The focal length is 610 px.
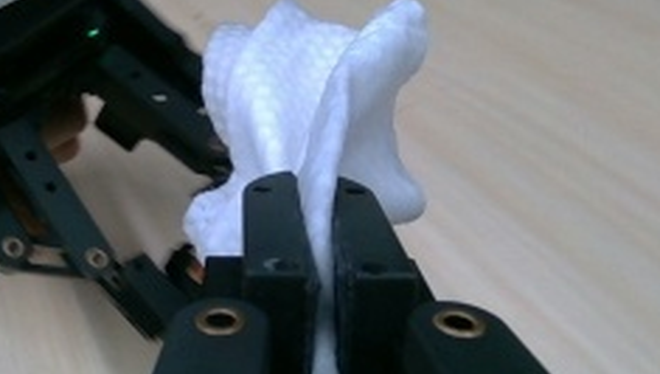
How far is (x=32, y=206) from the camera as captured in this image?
15.6 centimetres

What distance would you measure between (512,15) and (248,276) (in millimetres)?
356

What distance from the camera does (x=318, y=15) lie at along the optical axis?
388 mm

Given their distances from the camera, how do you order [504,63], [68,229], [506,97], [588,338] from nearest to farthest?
1. [68,229]
2. [588,338]
3. [506,97]
4. [504,63]

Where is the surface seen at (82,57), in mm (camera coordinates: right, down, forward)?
(-73, -38, 171)

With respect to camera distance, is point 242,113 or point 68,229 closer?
point 242,113

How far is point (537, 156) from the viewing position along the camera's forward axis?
295mm

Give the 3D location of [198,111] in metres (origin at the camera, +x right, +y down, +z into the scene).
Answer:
(-0.042, -0.024, 0.189)

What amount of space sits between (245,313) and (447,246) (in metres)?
0.193

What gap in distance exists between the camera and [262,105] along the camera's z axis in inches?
5.04

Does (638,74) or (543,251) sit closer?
(543,251)

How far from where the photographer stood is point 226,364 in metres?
0.061

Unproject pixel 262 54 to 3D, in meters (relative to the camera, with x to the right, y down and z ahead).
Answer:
(-0.016, -0.030, 0.139)

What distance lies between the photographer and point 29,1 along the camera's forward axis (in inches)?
5.99

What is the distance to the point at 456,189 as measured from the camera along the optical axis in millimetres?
277

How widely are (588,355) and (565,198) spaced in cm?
7.6

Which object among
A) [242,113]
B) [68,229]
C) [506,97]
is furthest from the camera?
[506,97]

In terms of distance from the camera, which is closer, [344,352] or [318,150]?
[344,352]

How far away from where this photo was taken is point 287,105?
0.129 metres

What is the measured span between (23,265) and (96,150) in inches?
5.72

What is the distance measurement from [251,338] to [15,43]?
0.418 ft

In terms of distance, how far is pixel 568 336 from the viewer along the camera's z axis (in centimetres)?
22.7

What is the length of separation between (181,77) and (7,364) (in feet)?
0.396
